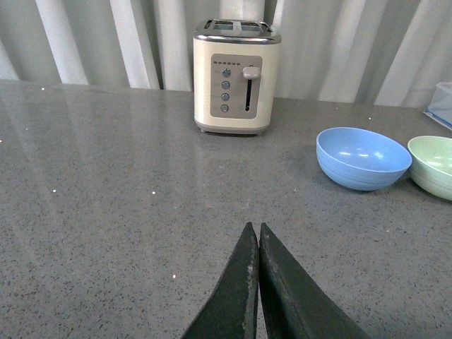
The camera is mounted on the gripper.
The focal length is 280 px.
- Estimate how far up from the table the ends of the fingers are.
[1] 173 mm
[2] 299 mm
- 1
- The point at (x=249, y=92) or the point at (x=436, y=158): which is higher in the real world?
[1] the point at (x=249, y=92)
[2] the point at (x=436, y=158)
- 1
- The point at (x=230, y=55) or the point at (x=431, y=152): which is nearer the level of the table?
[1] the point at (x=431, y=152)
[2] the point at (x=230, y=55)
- 1
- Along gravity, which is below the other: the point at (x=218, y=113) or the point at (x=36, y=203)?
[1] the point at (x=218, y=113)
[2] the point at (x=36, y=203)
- 2
